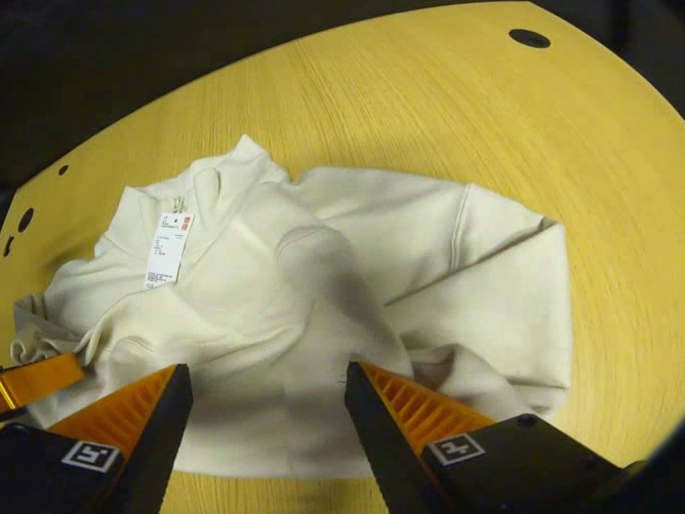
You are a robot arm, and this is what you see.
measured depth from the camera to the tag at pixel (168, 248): 10.4 inches
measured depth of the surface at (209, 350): 8.4 inches
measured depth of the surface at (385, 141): 10.5 inches
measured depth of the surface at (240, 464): 6.5 inches
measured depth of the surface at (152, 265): 10.3 inches
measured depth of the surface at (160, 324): 9.2 inches
